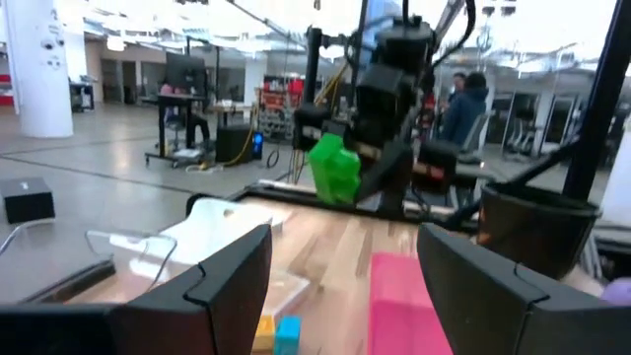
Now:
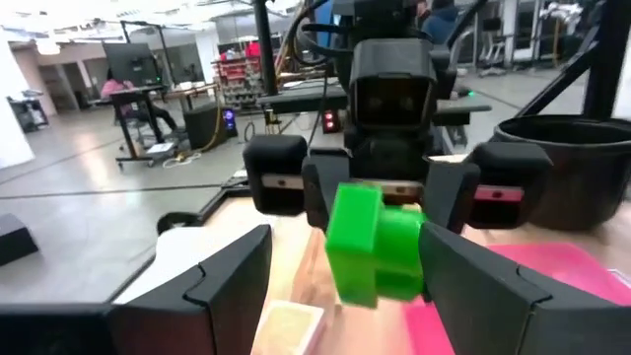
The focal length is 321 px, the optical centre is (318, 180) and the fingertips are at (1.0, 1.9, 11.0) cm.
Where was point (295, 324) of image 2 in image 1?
[284, 285]
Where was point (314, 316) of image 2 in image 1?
[300, 283]
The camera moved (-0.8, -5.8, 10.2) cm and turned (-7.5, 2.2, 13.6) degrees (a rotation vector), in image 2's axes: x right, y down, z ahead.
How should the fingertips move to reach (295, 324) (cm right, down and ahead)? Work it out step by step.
In image 1: (284, 285)
Lens distortion: small
Without the rotation = (284, 285) rotated by (7.5, -2.2, -13.6) degrees = (293, 247)
Disparity in y = 247 − 324 = -77 px
Pixels from centre = 247 − 180 = 67 px
Depth = (focal length × move down − pixels from centre × move ahead) ÷ disparity = (321 × (-5.8) − 67 × 10.2) ÷ (-77) = (-1861.8 − 683.4) ÷ (-77) = -2545.2 ÷ (-77) = 33.1 cm
Right of the camera ≈ -2.4 cm
Down from the camera ≈ 15.0 cm
Offset = (right, down, depth) − fingertips = (-2.4, 15.0, 33.1) − (1.0, 1.9, 11.0) = (-3.4, 13.1, 22.1) cm
Would the fingertips close on that exact spot? no
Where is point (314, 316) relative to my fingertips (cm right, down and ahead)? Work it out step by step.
In image 1: (300, 283)
Lens distortion: small
Without the rotation = (300, 283) rotated by (7.5, -2.2, -13.6) degrees = (308, 241)
Disparity in y = 241 − 316 = -75 px
Pixels from centre = 241 − 180 = 61 px
Depth = (focal length × move down − pixels from centre × move ahead) ÷ disparity = (321 × (-5.8) − 61 × 10.2) ÷ (-75) = (-1861.8 − 622.2) ÷ (-75) = -2484 ÷ (-75) = 33.1 cm
Right of the camera = (x − centre x) × depth ÷ focal length = (314 − 318) × 33.1 ÷ 321 = -0.4 cm
Down from the camera = (y − centre y) × depth ÷ focal length = (316 − 180) × 33.1 ÷ 321 = 14.0 cm
Offset = (right, down, depth) − fingertips = (-0.4, 14.0, 33.1) − (1.0, 1.9, 11.0) = (-1.4, 12.1, 22.1) cm
Would the fingertips close on that exact spot? no
